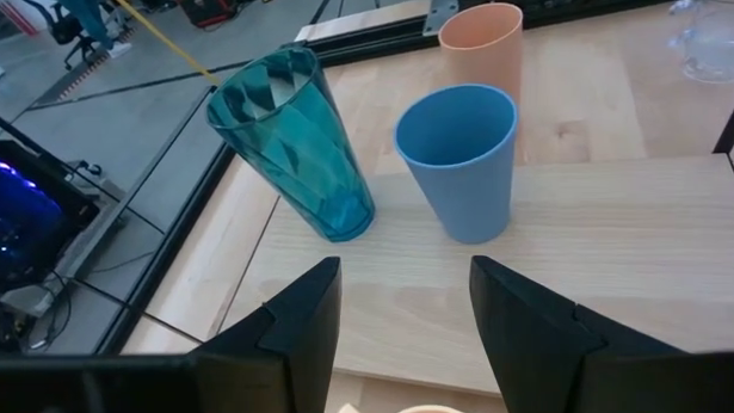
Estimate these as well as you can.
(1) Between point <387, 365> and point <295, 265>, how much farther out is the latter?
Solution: Looks like 9.1 cm.
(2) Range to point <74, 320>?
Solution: Roughly 174.7 cm.
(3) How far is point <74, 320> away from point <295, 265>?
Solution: About 192.4 cm, straight-line.
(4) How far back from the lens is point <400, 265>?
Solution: The camera is 32.6 cm from point <400, 265>.
